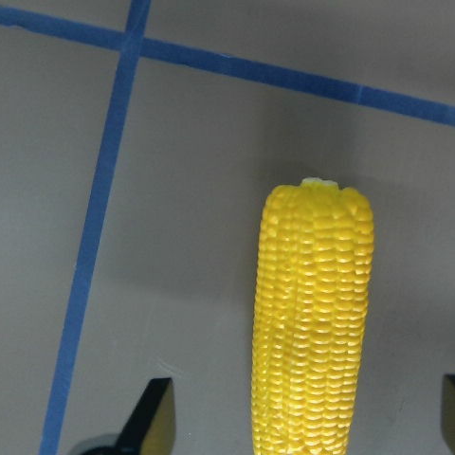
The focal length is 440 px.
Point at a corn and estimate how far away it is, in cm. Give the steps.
Location: (317, 225)
Opposite edges: (254, 314), (364, 322)
Size in pixels = √((364 − 254)² + (322 − 314)²) = 110 px
Actual size ≈ 4.8 cm
Depth = focal length × actual size / size in pixels = 440 × 4.8 / 110 = 19.2 cm
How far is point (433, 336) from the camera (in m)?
0.222
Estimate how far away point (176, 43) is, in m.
0.218
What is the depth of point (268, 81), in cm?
21.7
